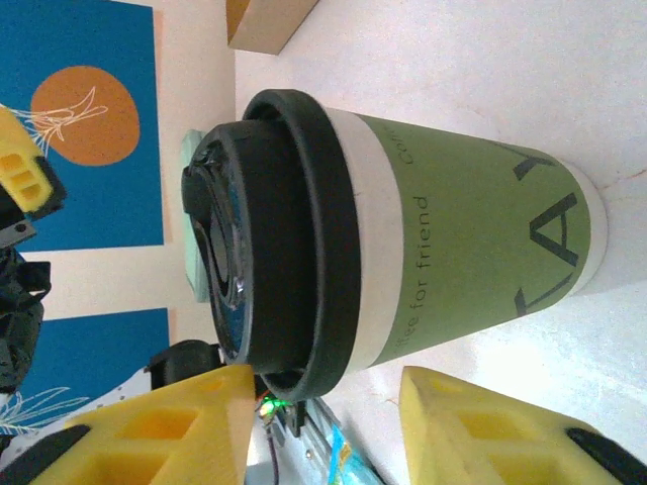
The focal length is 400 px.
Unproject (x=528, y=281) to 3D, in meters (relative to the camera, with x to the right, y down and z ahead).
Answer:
(0.061, 0.012, 0.117)

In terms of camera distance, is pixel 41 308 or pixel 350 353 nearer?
pixel 350 353

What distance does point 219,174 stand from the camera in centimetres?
10.5

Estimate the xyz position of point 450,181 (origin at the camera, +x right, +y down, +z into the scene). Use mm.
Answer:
(33, -16, 101)

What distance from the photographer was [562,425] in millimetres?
64

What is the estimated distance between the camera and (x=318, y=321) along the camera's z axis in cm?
8.3

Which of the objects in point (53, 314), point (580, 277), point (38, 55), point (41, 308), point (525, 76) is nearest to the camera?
point (580, 277)

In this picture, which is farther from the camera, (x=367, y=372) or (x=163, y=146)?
(x=163, y=146)

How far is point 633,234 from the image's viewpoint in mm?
131

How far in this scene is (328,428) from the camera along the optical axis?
0.383 meters

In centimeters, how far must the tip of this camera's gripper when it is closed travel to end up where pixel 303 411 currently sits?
38.3

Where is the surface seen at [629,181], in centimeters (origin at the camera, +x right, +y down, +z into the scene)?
(10.3, -2.0, 13.1)

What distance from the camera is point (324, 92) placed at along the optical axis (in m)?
0.350

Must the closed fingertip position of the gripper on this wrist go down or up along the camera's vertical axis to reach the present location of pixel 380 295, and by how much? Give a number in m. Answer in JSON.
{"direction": "up", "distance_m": 0.022}

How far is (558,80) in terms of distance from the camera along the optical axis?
0.497 ft

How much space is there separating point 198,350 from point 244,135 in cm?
44.4

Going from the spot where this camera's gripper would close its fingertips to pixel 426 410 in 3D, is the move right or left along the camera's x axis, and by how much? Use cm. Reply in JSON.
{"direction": "right", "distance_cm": 1.8}

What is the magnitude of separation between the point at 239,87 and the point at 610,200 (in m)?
0.621

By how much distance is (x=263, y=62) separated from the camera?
1.704 ft

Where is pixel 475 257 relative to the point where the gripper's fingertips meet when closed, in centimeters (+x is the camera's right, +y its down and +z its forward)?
(3.8, -3.0, 0.8)

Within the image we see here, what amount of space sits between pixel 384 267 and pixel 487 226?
0.036 m

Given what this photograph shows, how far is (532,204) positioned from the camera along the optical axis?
0.378 ft

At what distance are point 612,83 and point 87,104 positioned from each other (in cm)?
74.2

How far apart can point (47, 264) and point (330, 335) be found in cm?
37.5

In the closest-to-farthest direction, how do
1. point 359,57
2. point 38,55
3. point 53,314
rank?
point 359,57 → point 38,55 → point 53,314
